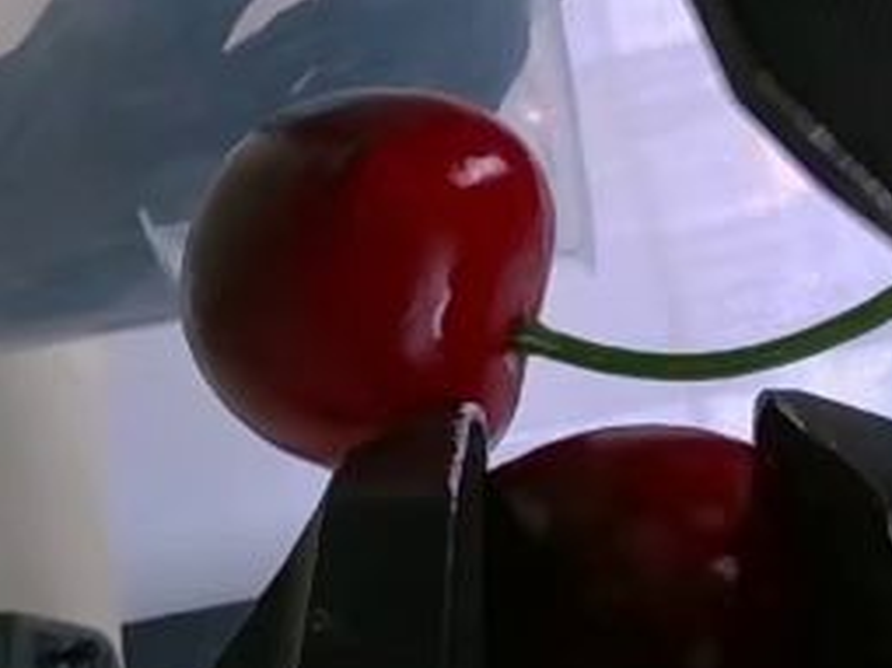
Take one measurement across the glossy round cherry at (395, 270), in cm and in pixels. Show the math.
Physical size ≈ 3.0 cm
Opposite edges: (186, 306), (554, 243)
Size in pixels = √((554 - 186)² + (306 - 243)²) = 373 px
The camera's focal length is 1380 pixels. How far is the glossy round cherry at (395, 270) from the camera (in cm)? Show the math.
Distance = focal length × physical size / size in pixels = 1380 × 3.0 / 373 = 11.1 cm
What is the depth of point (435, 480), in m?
0.082
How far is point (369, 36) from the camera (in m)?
0.403
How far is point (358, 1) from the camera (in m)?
0.403
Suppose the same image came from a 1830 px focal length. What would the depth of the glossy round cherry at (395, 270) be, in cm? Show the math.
Distance = focal length × physical size / size in pixels = 1830 × 3.0 / 373 = 14.7 cm
